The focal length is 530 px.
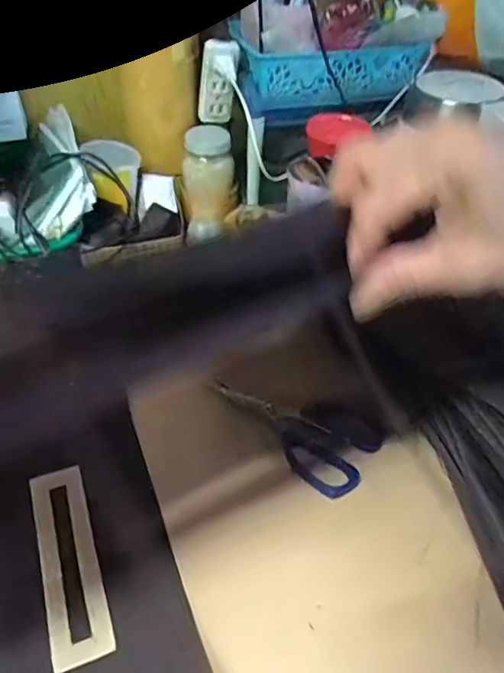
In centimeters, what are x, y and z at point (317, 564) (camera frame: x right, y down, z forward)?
(5.1, 17.9, 41.4)

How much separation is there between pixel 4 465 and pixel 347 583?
12.18 inches

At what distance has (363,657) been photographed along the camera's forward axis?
14.65 inches

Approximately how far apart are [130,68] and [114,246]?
0.244 meters

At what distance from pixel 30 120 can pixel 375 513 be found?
67.2 centimetres

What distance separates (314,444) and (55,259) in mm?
346

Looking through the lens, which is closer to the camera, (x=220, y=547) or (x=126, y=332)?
(x=220, y=547)

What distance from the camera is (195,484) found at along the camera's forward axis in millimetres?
464

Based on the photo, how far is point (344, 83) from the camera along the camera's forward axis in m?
0.679

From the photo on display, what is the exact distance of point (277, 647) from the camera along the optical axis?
1.221 ft

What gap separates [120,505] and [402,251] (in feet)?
1.066

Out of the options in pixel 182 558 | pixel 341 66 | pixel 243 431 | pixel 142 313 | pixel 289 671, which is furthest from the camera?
pixel 341 66

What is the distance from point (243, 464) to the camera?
0.478 metres

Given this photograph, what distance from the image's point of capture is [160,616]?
0.385 metres

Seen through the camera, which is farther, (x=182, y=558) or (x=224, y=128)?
(x=224, y=128)

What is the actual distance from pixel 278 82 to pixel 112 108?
9.90 inches

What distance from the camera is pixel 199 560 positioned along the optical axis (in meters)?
0.416

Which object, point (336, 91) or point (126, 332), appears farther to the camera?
point (336, 91)

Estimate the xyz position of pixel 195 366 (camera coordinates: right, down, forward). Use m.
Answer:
(-0.060, 0.032, 0.559)

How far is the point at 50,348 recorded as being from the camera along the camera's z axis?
1.723 feet

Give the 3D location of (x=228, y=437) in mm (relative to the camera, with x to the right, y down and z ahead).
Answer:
(-22, 95, 498)

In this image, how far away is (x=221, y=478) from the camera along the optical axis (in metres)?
0.468

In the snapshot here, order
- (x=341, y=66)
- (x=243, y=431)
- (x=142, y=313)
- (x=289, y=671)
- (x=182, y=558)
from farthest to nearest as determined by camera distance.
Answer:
(x=341, y=66), (x=142, y=313), (x=243, y=431), (x=182, y=558), (x=289, y=671)
